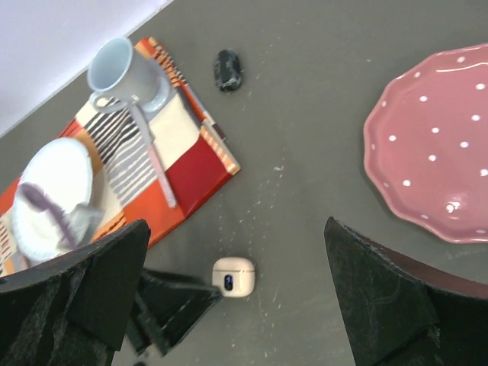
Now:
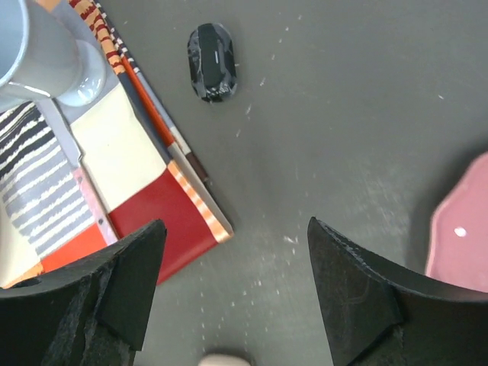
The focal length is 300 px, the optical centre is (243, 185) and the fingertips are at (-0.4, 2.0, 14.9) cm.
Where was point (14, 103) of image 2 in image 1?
[119, 108]
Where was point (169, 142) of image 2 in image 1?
[202, 119]
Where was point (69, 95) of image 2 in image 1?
[148, 105]
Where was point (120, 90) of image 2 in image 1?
[176, 97]
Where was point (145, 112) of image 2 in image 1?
[190, 106]
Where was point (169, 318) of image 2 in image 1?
[198, 237]
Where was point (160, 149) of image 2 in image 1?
[197, 126]
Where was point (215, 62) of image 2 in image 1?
[227, 67]
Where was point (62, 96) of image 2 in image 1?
[144, 106]
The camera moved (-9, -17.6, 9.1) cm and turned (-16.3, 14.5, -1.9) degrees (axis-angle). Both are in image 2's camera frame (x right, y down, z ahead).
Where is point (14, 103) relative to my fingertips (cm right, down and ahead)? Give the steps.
Match in image 1: (119, 108)
Lens distortion: small
Corrected for the turn = (119, 108) rotated by (16.3, -14.5, 1.9) degrees = (-6, -25)
Parallax in y = -25 - 103 = -128 px
Pixels from centre = -25 - 185 = -210 px
Depth = (focal length * move down - pixels from centre * move ahead) / parallax = (300 * (-17.6) - (-210) * 9.1) / (-128) = (-5280 - (-1911)) / (-128) = -3369 / (-128) = 26.3 cm
Right of the camera ~ -20.4 cm
Down from the camera ~ -7.3 cm
Offset = (right, down, depth) - fingertips = (-20.4, -7.3, 26.3) - (-0.4, 2.0, 14.9) = (-20.0, -9.3, 11.4) cm
If I closed now, would that point be between the fingertips? no
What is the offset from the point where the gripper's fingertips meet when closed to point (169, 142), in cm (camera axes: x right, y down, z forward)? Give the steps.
Match in image 1: (202, 119)
Lens distortion: small
Corrected for the turn = (202, 119) rotated by (16.3, -14.5, 1.9) degrees = (114, 8)
Parallax in y = 8 - 142 = -134 px
Pixels from centre = 8 - 185 = -177 px
Depth = (focal length * move down - pixels from centre * move ahead) / parallax = (300 * (-17.6) - (-177) * 9.1) / (-134) = (-5280 - (-1610.7)) / (-134) = -3669.3 / (-134) = 27.4 cm
Right of the camera = (x - centre x) * depth / focal length = (169 - 243) * 27.4 / 300 = -6.8 cm
Down from the camera = (y - centre y) * depth / focal length = (142 - 185) * 27.4 / 300 = -3.9 cm
Offset = (right, down, depth) - fingertips = (-6.8, -3.9, 27.4) - (-0.4, 2.0, 14.9) = (-6.4, -5.9, 12.5) cm
If I closed now, would that point be between the fingertips? no
